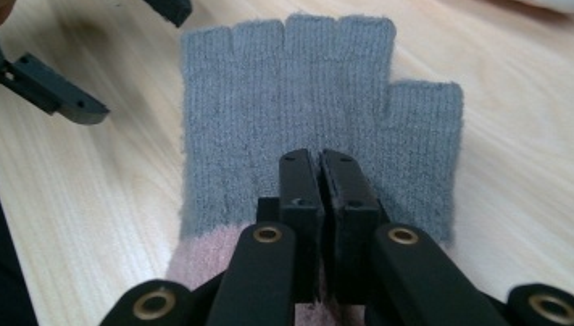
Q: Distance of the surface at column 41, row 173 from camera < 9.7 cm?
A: No.
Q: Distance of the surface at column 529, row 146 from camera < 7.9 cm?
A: No.
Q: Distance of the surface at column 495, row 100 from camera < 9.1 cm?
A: No.
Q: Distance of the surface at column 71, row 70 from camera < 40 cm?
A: Yes.
